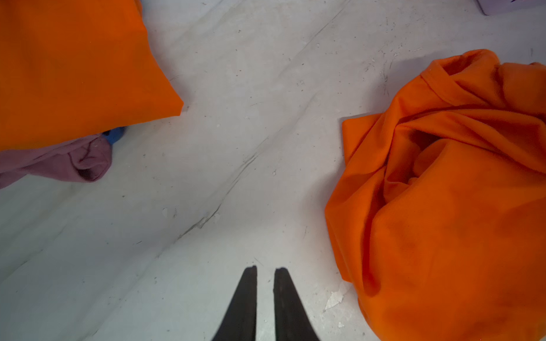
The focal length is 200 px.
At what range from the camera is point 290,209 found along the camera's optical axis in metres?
0.212

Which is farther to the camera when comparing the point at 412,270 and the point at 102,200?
the point at 102,200

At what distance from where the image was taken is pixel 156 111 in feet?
0.643

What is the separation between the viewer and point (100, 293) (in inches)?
7.61

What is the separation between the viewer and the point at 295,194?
0.708 ft

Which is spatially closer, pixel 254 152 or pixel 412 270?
pixel 412 270

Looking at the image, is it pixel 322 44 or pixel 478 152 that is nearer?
pixel 478 152

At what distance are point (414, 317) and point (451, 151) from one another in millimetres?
123

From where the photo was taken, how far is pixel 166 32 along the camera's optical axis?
24.9 cm

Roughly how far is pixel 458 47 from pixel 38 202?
1.730 ft

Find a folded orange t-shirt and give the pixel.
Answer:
[68,70]

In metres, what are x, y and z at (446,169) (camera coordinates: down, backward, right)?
(-0.001, -0.161, 0.139)

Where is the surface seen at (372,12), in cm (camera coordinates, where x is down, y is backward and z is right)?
(-19.8, -26.3, 13.3)

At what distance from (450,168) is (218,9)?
308 millimetres

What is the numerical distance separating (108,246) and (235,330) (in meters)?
0.214

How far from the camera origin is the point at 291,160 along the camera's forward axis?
0.731ft

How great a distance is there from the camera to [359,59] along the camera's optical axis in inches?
9.84

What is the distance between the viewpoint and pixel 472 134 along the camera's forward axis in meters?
0.181
